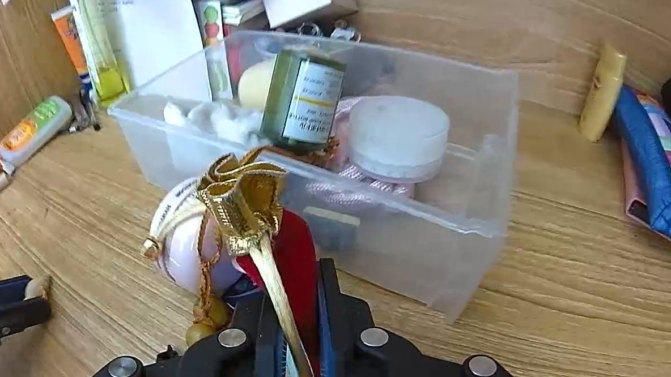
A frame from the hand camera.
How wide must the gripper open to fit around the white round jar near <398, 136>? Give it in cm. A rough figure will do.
~6 cm.
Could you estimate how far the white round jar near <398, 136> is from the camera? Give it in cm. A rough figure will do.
~20 cm.
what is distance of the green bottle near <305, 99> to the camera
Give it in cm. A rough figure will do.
~19 cm.
